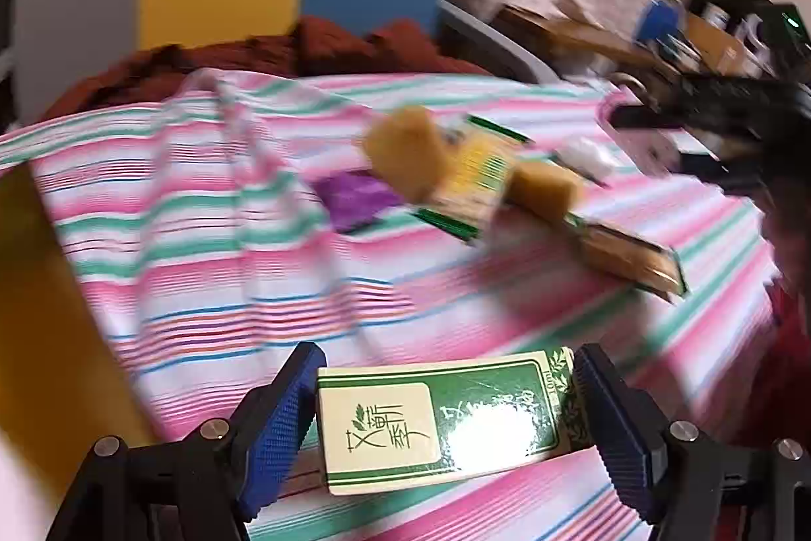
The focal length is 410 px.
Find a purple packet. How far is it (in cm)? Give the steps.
Pixel: (358, 197)
Endpoints: (346, 171), (373, 223)
Apparent size = sqrt((373 - 346)^2 + (223 - 171)^2) = 59 px
Actual size: about 4.1 cm
Distance = focal length * actual size / apparent size = 410 * 4.1 / 59 = 28.5 cm
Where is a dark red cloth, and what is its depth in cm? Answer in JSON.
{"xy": [299, 49], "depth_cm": 64.3}
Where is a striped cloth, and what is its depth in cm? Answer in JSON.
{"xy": [206, 250], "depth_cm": 22.2}
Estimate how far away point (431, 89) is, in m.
0.456
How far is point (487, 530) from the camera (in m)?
0.145
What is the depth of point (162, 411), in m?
0.145
